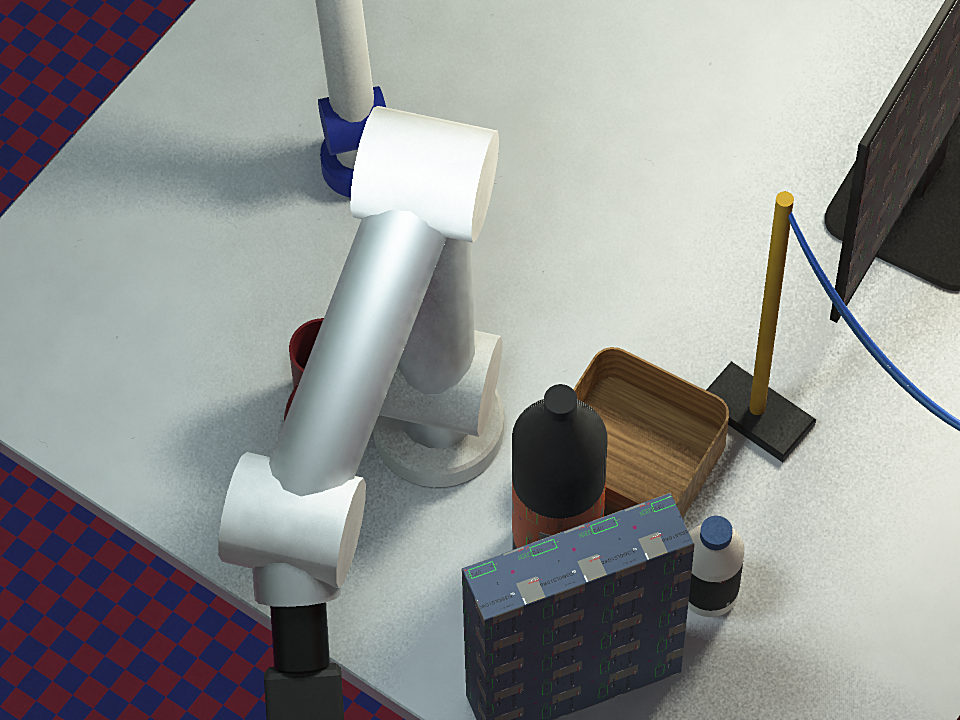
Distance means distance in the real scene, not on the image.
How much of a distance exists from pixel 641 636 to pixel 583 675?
71mm

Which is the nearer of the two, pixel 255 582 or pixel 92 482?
pixel 255 582

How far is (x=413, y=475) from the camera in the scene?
3345 millimetres

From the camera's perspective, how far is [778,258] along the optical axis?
10.194 feet

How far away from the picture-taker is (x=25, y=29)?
4.51 metres

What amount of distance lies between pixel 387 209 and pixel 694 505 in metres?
0.58

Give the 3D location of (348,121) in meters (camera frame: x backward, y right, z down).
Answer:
(-3.428, -0.132, -0.240)

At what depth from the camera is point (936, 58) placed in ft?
10.34

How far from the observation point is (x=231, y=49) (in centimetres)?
361.1

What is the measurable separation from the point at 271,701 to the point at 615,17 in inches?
37.84

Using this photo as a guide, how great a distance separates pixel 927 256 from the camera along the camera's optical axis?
11.384ft

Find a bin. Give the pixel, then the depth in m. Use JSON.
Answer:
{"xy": [652, 429], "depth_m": 3.386}

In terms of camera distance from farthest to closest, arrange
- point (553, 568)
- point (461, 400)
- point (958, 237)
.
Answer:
point (958, 237) > point (461, 400) > point (553, 568)

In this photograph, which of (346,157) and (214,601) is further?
(214,601)

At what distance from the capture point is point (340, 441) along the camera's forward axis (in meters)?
2.96

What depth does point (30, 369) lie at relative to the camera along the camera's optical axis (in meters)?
3.43

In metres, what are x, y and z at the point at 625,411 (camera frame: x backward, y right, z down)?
(-3.396, 0.145, 0.051)

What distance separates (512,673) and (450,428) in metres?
0.28
